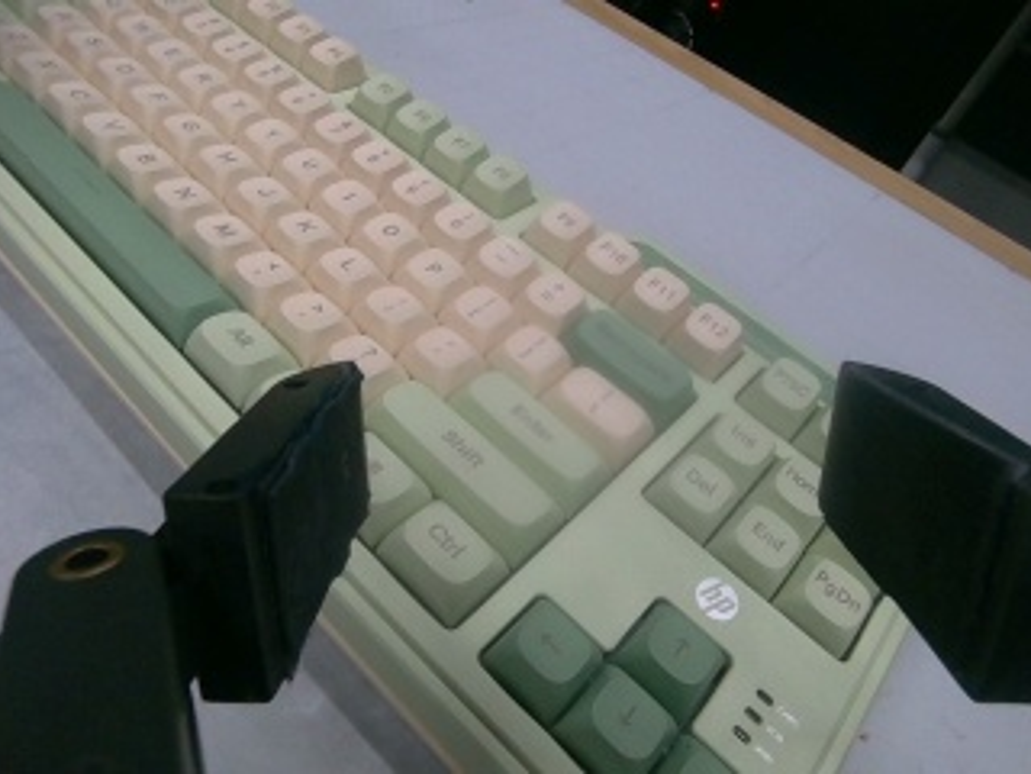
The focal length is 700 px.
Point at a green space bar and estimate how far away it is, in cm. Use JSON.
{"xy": [111, 227], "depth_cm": 17.9}
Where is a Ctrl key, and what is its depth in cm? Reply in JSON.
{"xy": [433, 553], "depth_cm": 14.2}
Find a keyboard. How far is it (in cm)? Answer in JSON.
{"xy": [604, 607], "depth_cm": 14.9}
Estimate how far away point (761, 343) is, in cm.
21.4
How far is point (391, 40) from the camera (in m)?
0.360
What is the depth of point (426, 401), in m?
0.165
